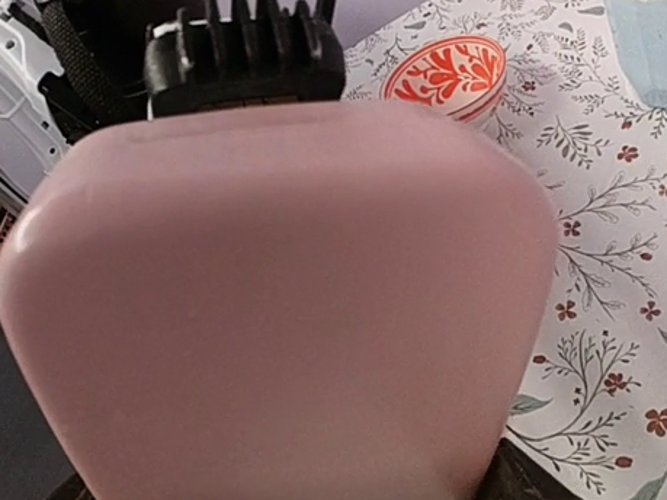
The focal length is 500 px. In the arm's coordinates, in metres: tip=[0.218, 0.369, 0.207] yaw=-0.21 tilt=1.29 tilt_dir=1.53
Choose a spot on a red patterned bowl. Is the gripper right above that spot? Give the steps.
Red patterned bowl: at (445, 77)
Going straight down, the gripper lands at: (305, 472)
Gap right in the picture ≈ 0.066 m
Gap up in the picture ≈ 0.374 m
Picture right, in the arm's axes = (cos(yaw), sin(yaw)) = (cos(-0.21), sin(-0.21)) = (0.978, -0.208)
Picture up, in the arm's axes = (-sin(yaw), cos(yaw)) = (0.208, 0.978)
Move = gap right × picture right + gap up × picture up = 0.066 × (0.978, -0.208) + 0.374 × (0.208, 0.978) = (0.142, 0.352) m
Target = tip + move = (0.218, 0.369) + (0.142, 0.352) = (0.360, 0.721) m
Distance to move = √(0.142² + 0.352²) = 0.380 m
Lined up (within 0.02 m)? 0.380 ≥ 0.02, so no
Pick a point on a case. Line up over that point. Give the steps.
Case: at (284, 339)
Going straight down, the gripper lands at: (305, 472)
Gap right in the picture ≈ 0.024 m (measured parallel to the ground, though from here the point appears left of the landing spot)
Gap up in the picture ≈ 0.001 m
Picture right, in the arm's axes = (cos(yaw), sin(yaw)) = (cos(-0.21), sin(-0.21)) = (0.978, -0.208)
Picture up, in the arm's axes = (-sin(yaw), cos(yaw)) = (0.208, 0.978)
Move = gap right × picture right + gap up × picture up = 0.024 × (0.978, -0.208) + 0.001 × (0.208, 0.978) = (0.024, -0.004) m
Target = tip + move = (0.218, 0.369) + (0.024, -0.004) = (0.242, 0.365) m
Distance to move = √(0.024² + (-0.004)²) = 0.024 m
Lined up before the move (within 0.02 m)? 0.024 ≥ 0.02, so no
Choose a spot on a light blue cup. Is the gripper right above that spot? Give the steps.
Light blue cup: at (659, 23)
Going straight down, the gripper lands at: (305, 472)
Gap right in the picture ≈ 0.213 m
Gap up in the picture ≈ 0.232 m
Picture right, in the arm's axes = (cos(yaw), sin(yaw)) = (cos(-0.21), sin(-0.21)) = (0.978, -0.208)
Picture up, in the arm's axes = (-sin(yaw), cos(yaw)) = (0.208, 0.978)
Move = gap right × picture right + gap up × picture up = 0.213 × (0.978, -0.208) + 0.232 × (0.208, 0.978) = (0.257, 0.183) m
Target = tip + move = (0.218, 0.369) + (0.257, 0.183) = (0.475, 0.552) m
Distance to move = √(0.257² + 0.183²) = 0.315 m
Lined up (within 0.02 m)? 0.315 ≥ 0.02, so no
